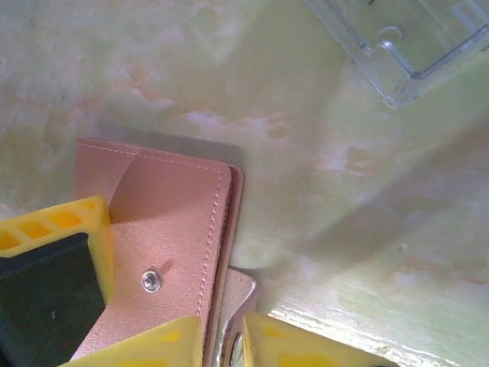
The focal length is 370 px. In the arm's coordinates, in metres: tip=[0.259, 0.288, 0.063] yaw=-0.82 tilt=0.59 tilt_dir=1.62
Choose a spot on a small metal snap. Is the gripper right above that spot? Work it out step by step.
Small metal snap: at (153, 281)
Going straight down, the gripper lands at: (281, 276)
Offset right in the image ≈ -0.054 m
Offset up in the image ≈ -0.007 m
Image right, in the arm's axes = (cos(yaw), sin(yaw)) = (cos(-0.82), sin(-0.82)) = (0.682, -0.731)
Image up, in the arm's axes = (-sin(yaw), cos(yaw)) = (0.731, 0.682)
Move = offset right * image right + offset up * image up = -0.054 * (0.682, -0.731) + (-0.007) * (0.731, 0.682) = (-0.042, 0.035) m
Goal = tip + move = (0.259, 0.288) + (-0.042, 0.035) = (0.217, 0.323) m
Distance to move = sqrt((-0.042)^2 + 0.035^2) = 0.055 m
Lined up (within 0.02 m)? 0.055 >= 0.02, so no
